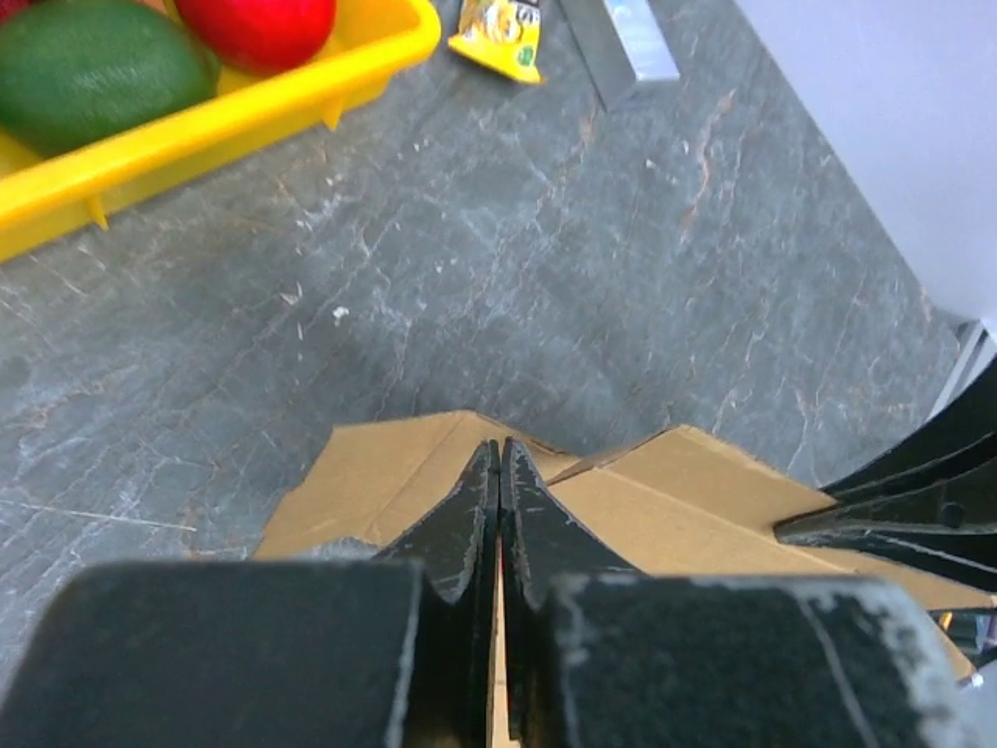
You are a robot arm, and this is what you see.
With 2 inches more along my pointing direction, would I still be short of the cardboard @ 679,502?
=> No.
